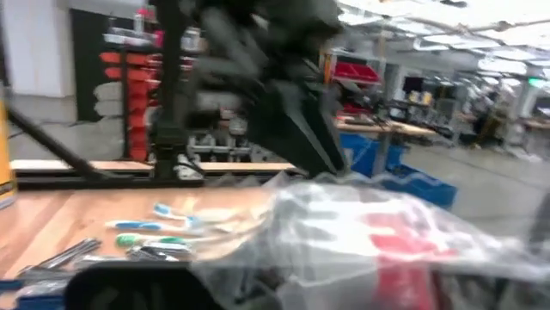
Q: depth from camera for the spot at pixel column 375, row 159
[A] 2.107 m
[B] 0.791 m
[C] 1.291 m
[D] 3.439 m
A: [D]
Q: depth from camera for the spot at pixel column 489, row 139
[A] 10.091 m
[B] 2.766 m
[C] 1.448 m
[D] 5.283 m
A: [D]
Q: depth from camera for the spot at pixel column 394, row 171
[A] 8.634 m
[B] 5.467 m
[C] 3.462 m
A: [C]
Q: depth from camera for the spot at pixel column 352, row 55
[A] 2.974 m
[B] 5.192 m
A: [B]
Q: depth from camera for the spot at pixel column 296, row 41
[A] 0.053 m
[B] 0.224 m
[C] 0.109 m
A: [B]
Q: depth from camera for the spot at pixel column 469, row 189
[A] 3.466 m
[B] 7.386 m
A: [A]
